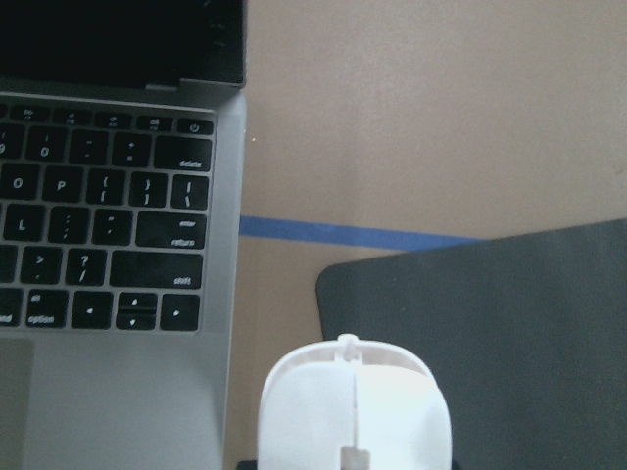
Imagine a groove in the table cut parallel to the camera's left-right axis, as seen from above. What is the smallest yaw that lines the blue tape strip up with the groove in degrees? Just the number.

4

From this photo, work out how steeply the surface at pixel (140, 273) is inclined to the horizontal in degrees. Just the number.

1

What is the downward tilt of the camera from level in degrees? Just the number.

79

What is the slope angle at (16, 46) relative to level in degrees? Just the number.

89

